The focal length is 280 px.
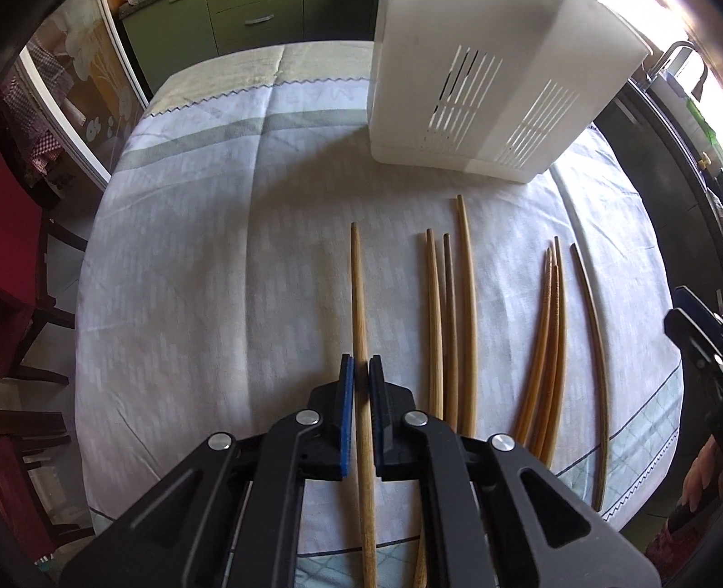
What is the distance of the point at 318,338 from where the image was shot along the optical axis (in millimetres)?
138

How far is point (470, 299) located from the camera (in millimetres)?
148

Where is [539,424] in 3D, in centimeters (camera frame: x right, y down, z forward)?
(10.9, 8.0, 13.3)

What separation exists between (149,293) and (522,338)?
8.95 inches

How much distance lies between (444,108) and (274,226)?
117 mm

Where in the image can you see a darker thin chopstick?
(600, 350)

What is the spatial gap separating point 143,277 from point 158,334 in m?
0.040

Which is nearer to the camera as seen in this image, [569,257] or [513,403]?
[513,403]

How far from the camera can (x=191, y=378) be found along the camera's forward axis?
0.125 meters

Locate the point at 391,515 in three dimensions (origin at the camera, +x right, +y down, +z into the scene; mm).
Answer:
(16, 118, 114)

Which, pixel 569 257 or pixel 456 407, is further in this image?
pixel 569 257

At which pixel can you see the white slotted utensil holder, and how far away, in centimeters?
(488, 88), 10.3 centimeters

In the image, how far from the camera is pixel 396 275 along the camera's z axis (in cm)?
15.1

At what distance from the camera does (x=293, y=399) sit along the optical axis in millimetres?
128

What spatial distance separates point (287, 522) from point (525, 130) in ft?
0.672

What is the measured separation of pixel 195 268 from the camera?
0.463ft

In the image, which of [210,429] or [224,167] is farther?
[224,167]

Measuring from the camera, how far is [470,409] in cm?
13.0

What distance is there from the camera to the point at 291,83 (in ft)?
0.638
